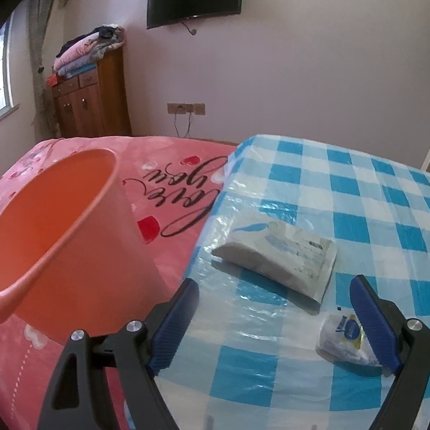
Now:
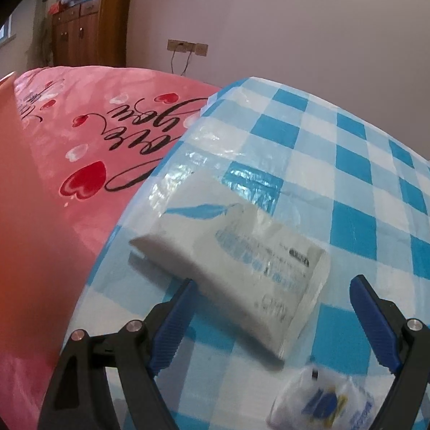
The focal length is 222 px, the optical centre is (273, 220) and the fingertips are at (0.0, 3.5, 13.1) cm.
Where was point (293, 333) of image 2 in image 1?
[321, 286]
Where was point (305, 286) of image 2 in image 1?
[323, 260]
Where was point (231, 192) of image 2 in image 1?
[267, 216]
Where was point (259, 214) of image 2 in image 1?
[287, 226]
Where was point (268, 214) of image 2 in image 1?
[292, 225]
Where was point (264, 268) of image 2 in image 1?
[296, 252]
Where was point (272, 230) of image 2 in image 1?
[296, 233]
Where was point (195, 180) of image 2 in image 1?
[243, 213]
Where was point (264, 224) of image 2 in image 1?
[291, 230]
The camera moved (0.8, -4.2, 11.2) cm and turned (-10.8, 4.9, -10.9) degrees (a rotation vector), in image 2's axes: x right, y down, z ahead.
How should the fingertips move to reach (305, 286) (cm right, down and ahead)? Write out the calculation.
Match in image 1: (323, 260)
Lens distortion: small
Corrected for the turn = (323, 260) rotated by (10.8, -4.9, 10.9) degrees = (298, 224)
Shift in y = 224 - 286 = -62 px
Pixels from centre = 224 - 220 = 4 px
Depth = (focal length * move down - pixels from centre * move ahead) / shift = (222 * (-4.2) - 4 * 11.2) / (-62) = (-932.4 - 44.8) / (-62) = -977.2 / (-62) = 15.8 cm
Right of the camera: about 2.3 cm
Down from the camera: about 4.9 cm
Offset = (right, down, depth) - fingertips = (2.3, 4.9, 15.8) - (0.0, 3.5, 13.1) = (2.3, 1.4, 2.7) cm
Would the fingertips close on that exact spot? no
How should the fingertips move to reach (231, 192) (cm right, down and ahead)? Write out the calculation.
Match in image 1: (267, 216)
Lens distortion: small
Corrected for the turn = (267, 216) rotated by (10.8, -4.9, 10.9) degrees = (253, 171)
Shift in x = 253 - 231 = 22 px
Pixels from centre = 253 - 273 = -20 px
Depth = (focal length * move right - pixels from centre * move ahead) / shift = (222 * 0.8 - (-20) * 11.2) / 22 = (177.6 - (-224)) / 22 = 401.6 / 22 = 18.3 cm
Right of the camera: about -3.6 cm
Down from the camera: about -2.4 cm
Offset = (right, down, depth) - fingertips = (-3.6, -2.4, 18.3) - (0.0, 3.5, 13.1) = (-3.6, -5.9, 5.2) cm
Would the fingertips close on that exact spot? no
